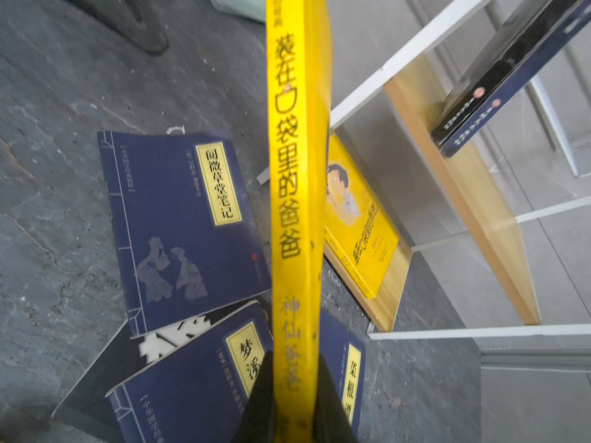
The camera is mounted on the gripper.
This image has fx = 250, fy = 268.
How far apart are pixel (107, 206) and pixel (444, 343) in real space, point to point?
About 65.8 centimeters.
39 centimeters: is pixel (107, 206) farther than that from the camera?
Nope.
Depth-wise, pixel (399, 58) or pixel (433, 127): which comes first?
Pixel (399, 58).
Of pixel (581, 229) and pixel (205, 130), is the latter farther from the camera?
Nope.
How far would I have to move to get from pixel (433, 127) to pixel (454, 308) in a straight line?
About 60.2 centimeters.
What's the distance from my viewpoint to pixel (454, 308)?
About 66.7 centimeters.
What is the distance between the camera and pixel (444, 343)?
About 55.3 centimeters.
